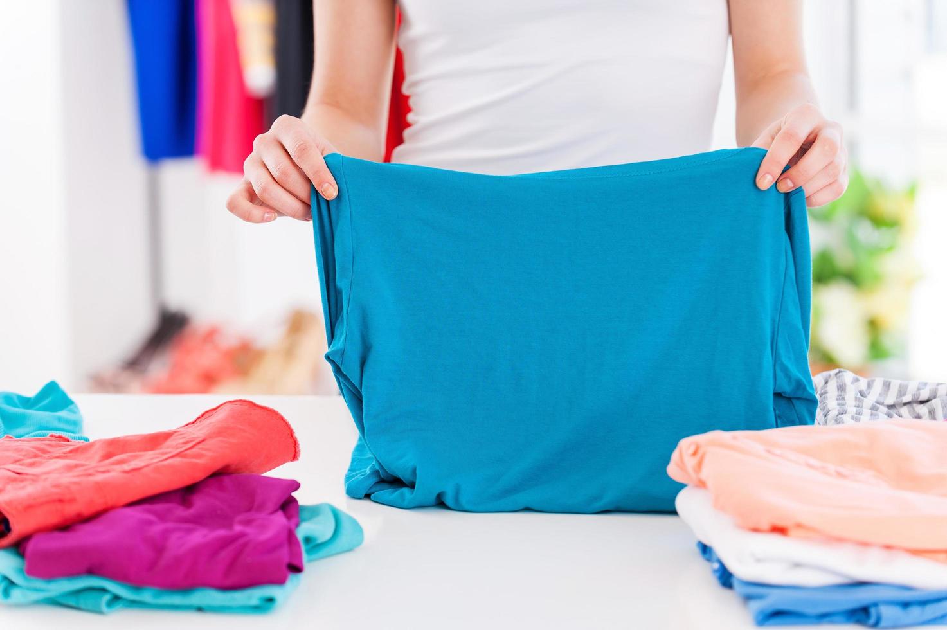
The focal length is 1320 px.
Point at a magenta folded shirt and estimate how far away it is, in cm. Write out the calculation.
Position in the image: (183, 537)
Opposite edges: (24, 556), (298, 524)
Span in the image = √((298 - 24)² + (556 - 524)²) = 276 px
Physical span ≈ 19.5 cm
Depth = focal length · physical span / span in the image = 1320 · 19.5 / 276 = 93.3 cm
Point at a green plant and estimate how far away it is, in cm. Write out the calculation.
Position in the image: (861, 273)
Opposite edges: (851, 368), (872, 178)
Span in the image = √((872 - 851)² + (368 - 178)²) = 191 px
Physical span ≈ 41.1 cm
Depth = focal length · physical span / span in the image = 1320 · 41.1 / 191 = 284.0 cm
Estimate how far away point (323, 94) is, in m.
1.459
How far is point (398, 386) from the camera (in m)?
1.149
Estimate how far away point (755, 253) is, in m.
1.135
